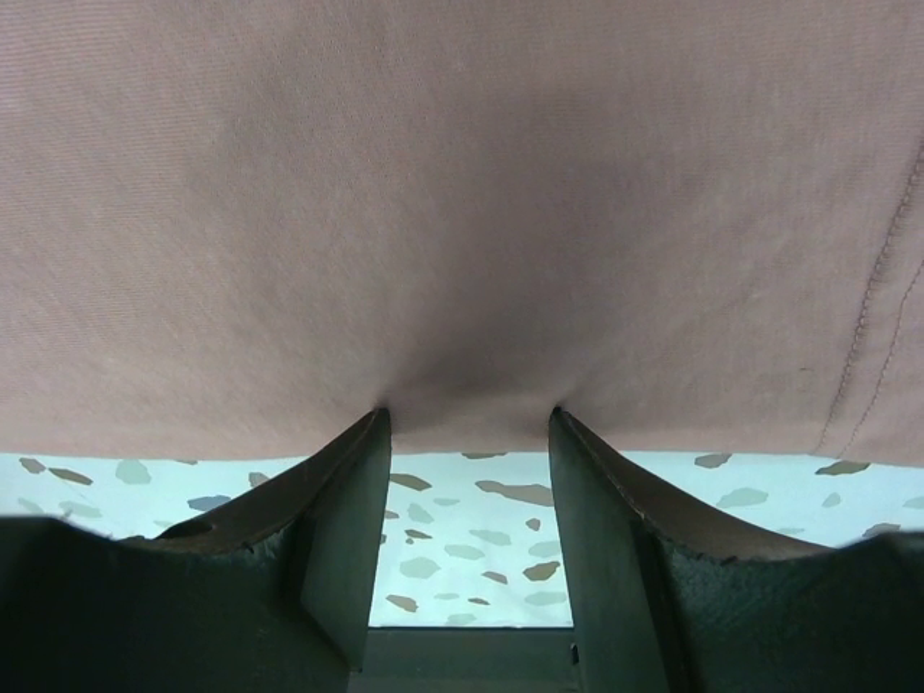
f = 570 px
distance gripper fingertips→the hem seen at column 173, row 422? 86 millimeters
